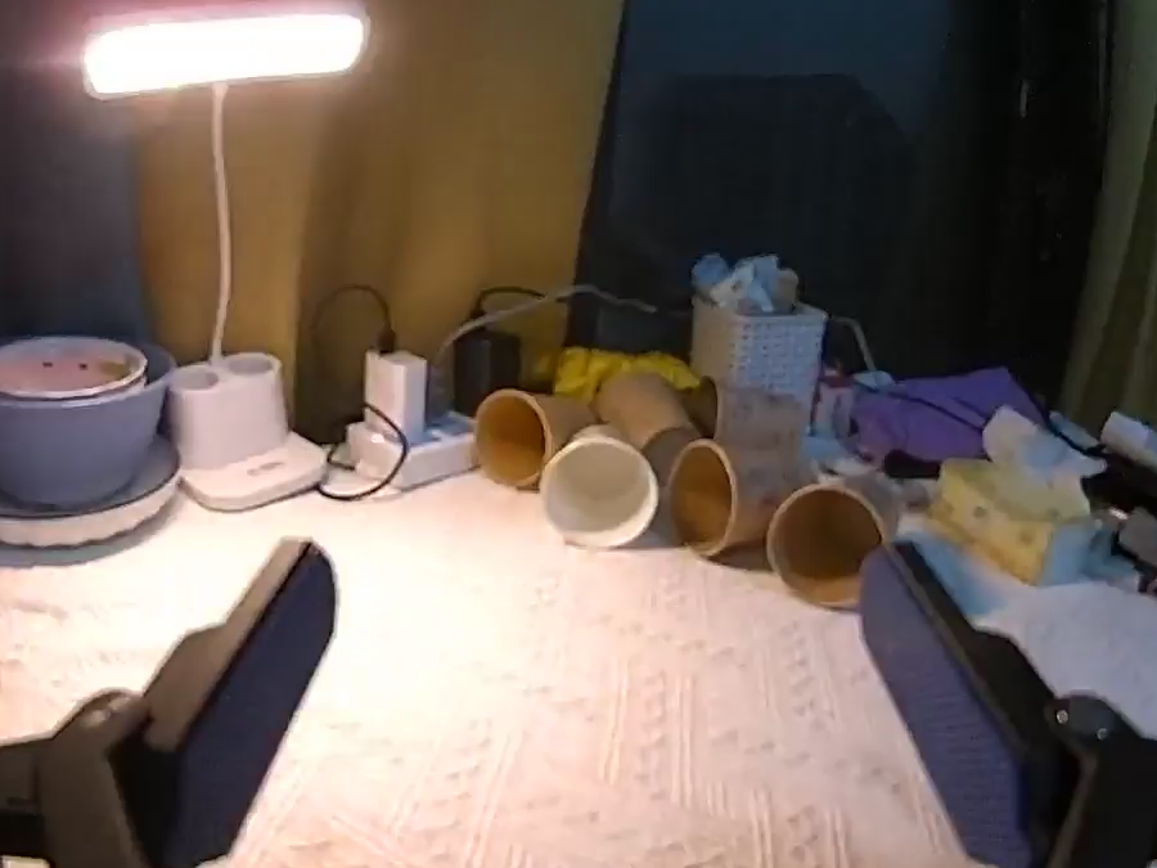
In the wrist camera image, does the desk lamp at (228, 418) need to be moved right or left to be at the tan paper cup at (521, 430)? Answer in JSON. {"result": "right"}
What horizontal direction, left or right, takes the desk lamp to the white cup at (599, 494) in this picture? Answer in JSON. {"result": "right"}
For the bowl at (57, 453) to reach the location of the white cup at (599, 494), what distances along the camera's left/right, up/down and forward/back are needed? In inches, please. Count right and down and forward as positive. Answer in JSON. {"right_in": 12.3, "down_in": 1.3, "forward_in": 4.7}
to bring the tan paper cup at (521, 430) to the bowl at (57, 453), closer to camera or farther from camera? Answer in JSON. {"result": "closer"}
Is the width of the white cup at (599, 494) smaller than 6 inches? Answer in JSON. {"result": true}
